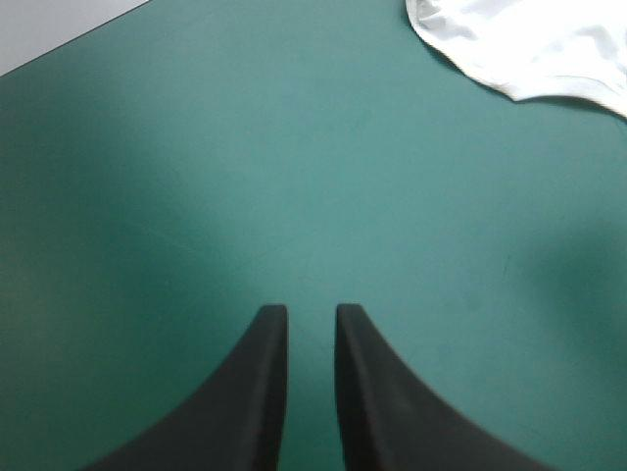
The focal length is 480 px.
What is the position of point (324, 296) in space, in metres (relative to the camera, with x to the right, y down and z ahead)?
(0.013, 0.074, 0.417)

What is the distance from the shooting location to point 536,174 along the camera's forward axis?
0.446m

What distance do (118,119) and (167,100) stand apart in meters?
0.052

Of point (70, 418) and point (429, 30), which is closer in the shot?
point (70, 418)

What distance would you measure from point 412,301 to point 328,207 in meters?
0.112

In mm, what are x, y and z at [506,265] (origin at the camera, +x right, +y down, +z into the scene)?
(169, 46, 418)

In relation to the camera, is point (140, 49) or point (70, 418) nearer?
point (70, 418)

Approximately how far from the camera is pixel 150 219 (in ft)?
1.486

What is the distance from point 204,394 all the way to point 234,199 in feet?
1.257

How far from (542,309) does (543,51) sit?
260 mm

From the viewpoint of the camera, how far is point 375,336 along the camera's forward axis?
9.8cm

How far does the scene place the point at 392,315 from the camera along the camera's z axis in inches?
16.07

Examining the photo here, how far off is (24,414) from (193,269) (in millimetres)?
176

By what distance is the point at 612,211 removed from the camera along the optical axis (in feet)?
1.407

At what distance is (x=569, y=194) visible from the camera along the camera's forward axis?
43.7 cm

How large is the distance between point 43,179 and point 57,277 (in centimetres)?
10.2

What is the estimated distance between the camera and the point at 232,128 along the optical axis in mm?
482

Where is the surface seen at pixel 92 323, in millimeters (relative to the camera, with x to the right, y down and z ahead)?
(-187, 97, 422)

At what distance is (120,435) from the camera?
0.390 m

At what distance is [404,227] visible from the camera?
1.428 feet
